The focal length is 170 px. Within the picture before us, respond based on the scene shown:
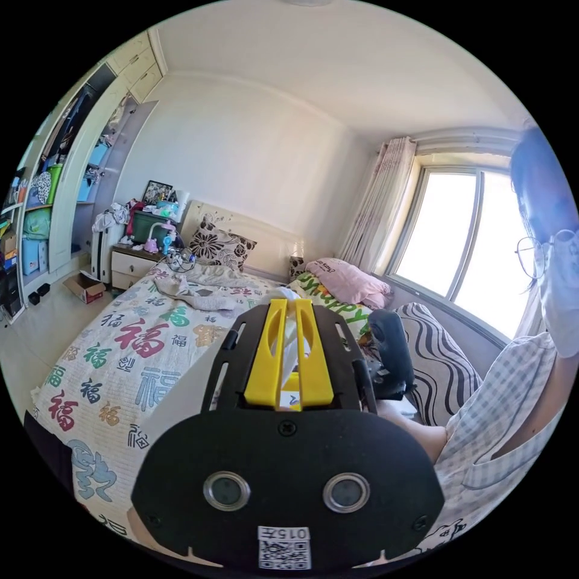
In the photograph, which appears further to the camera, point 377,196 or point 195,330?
point 377,196

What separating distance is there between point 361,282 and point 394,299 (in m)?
0.44

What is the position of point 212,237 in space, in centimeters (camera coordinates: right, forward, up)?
(-84.4, 160.6, 59.3)

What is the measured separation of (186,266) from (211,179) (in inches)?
47.79

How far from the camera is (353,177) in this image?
2229 mm

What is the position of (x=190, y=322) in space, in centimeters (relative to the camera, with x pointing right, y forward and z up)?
(-53.8, 79.1, -15.1)

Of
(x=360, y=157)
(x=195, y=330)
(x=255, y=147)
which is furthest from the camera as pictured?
(x=360, y=157)

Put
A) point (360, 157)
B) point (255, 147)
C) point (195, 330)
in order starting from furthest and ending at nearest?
point (360, 157)
point (255, 147)
point (195, 330)

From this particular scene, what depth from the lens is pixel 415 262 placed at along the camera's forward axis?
5.407ft

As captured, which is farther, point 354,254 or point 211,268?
point 354,254

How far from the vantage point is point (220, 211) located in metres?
1.83

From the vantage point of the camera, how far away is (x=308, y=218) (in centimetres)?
230.2

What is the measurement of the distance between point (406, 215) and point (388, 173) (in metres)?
0.61

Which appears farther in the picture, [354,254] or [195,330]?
[354,254]

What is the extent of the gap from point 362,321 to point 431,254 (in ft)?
4.12

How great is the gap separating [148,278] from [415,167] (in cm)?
304.6

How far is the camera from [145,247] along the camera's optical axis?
1.29 m

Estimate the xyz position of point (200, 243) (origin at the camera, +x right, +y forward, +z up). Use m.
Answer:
(-0.956, 1.554, 0.528)

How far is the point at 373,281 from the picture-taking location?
147.9 cm

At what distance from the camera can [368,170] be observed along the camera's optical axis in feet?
7.01

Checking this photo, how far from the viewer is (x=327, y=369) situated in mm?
71

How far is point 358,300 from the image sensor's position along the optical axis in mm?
1396

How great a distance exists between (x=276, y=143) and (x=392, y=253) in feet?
6.92
